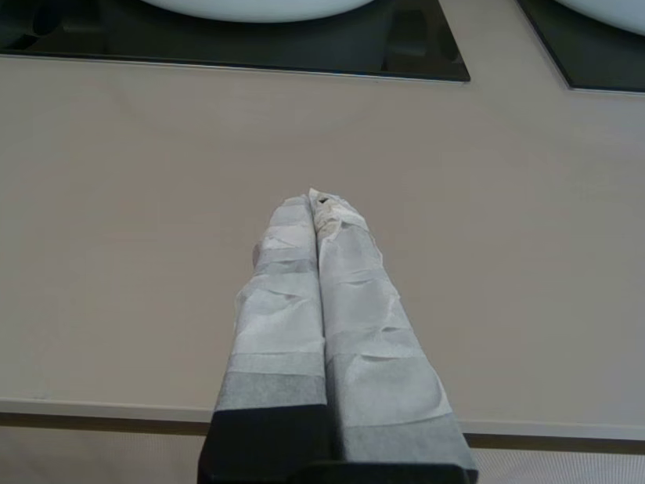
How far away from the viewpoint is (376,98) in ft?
1.258

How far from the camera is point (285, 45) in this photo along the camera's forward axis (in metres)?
0.409

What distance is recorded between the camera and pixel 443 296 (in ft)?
0.928

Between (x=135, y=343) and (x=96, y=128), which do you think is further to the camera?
(x=96, y=128)

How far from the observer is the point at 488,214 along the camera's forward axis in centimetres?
32.5

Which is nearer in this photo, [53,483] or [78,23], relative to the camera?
[53,483]

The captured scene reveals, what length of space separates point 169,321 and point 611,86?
393 millimetres

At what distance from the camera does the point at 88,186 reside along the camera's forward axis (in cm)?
29.8

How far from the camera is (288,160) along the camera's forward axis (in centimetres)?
33.2

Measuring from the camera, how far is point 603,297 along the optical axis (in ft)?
0.974

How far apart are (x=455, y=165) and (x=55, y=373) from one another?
272 millimetres

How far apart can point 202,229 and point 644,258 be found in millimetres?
264

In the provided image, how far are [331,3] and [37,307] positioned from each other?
13.19 inches

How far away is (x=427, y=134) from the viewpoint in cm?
36.5

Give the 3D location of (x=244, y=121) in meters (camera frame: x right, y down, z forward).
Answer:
(-0.055, -0.085, 0.350)

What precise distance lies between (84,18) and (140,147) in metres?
0.169

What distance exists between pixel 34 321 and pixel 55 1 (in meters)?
0.318

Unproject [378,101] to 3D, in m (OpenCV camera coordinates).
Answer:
(0.041, -0.105, 0.381)

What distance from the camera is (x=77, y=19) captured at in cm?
40.0

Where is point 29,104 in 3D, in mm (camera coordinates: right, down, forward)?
(-207, -97, 335)

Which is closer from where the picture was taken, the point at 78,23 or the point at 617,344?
the point at 617,344
